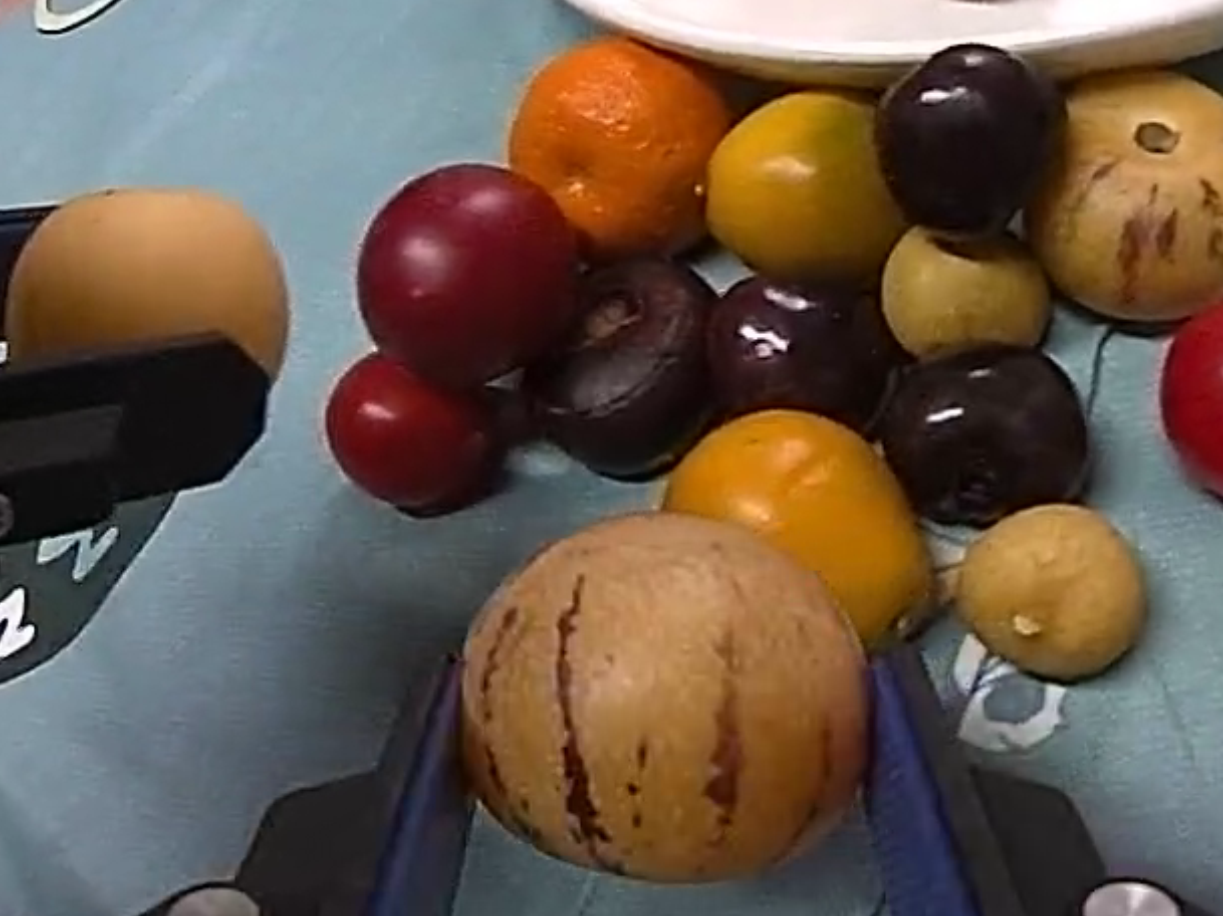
Which object lies further away from the lens, the pepino melon or the yellow-tan fruit?
The yellow-tan fruit
gripper aperture needed for the pepino melon? Answer in centimeters. Roughly is fine. Say it as you would aloud.
Four centimetres
